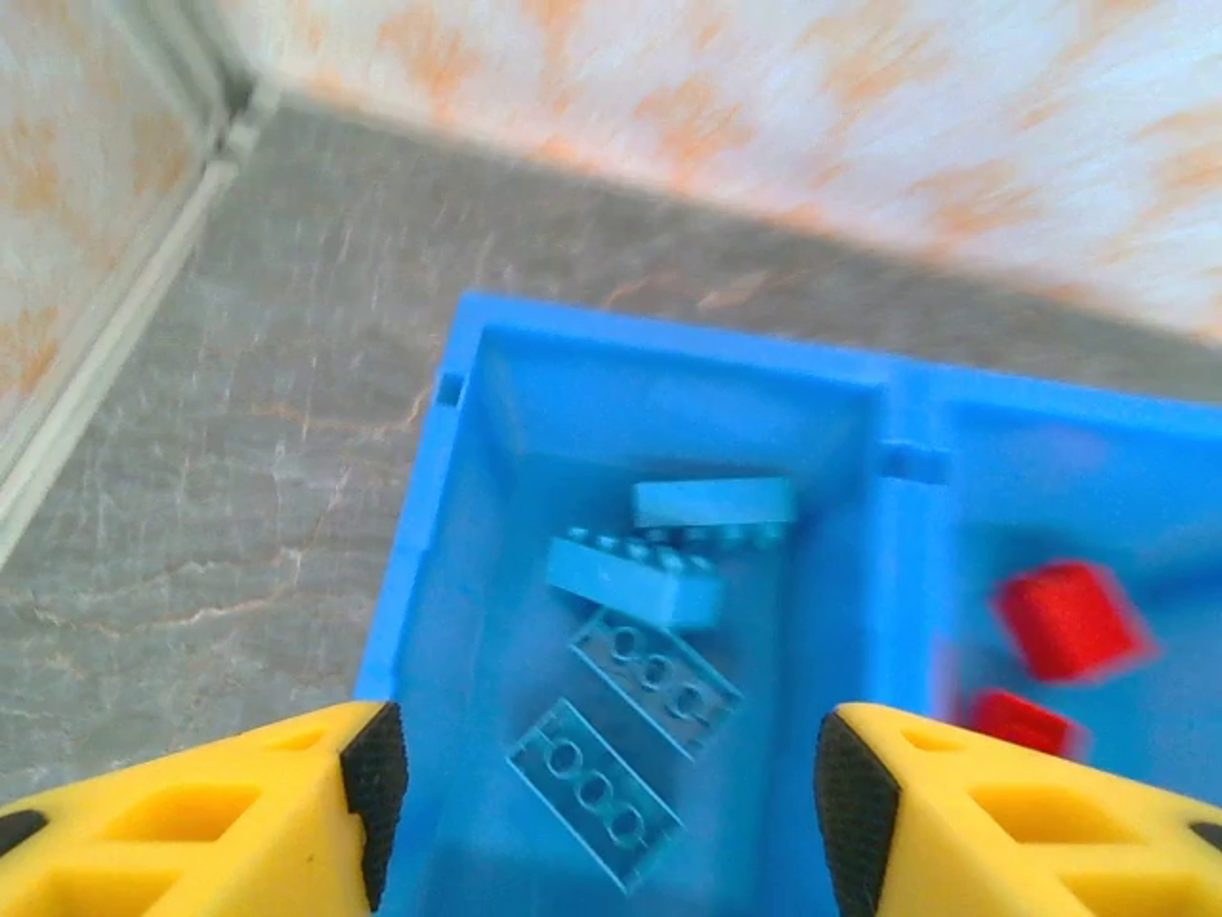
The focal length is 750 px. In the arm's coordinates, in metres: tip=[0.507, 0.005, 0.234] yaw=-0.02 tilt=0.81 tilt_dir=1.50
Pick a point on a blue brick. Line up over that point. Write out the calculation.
Blue brick: at (655, 583)
Where the gripper would land: (592, 739)
Gap right in the image ≈ 0.025 m
Gap up in the image ≈ 0.057 m
Image right, in the arm's axes = (cos(yaw), sin(yaw)) = (cos(-0.02), sin(-0.02)) = (1.000, -0.020)
Image up, in the arm's axes = (-sin(yaw), cos(yaw)) = (0.020, 1.000)
Move = gap right × image right + gap up × image up = 0.025 × (1.000, -0.020) + 0.057 × (0.020, 1.000) = (0.026, 0.057) m
Target = tip + move = (0.507, 0.005) + (0.026, 0.057) = (0.533, 0.062) m
Length of the move = √(0.026² + 0.057²) = 0.063 m
Lined up before the move (within 0.02 m)? 0.063 ≥ 0.02, so no
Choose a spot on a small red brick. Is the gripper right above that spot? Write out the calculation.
Small red brick: at (1066, 612)
Where the gripper would land: (592, 739)
Gap right in the image ≈ 0.187 m
Gap up in the image ≈ 0.046 m
Image right, in the arm's axes = (cos(yaw), sin(yaw)) = (cos(-0.02), sin(-0.02)) = (1.000, -0.020)
Image up, in the arm's axes = (-sin(yaw), cos(yaw)) = (0.020, 1.000)
Move = gap right × image right + gap up × image up = 0.187 × (1.000, -0.020) + 0.046 × (0.020, 1.000) = (0.188, 0.042) m
Target = tip + move = (0.507, 0.005) + (0.188, 0.042) = (0.695, 0.047) m
Length of the move = √(0.188² + 0.042²) = 0.193 m
Lined up (within 0.02 m)? 0.193 ≥ 0.02, so no
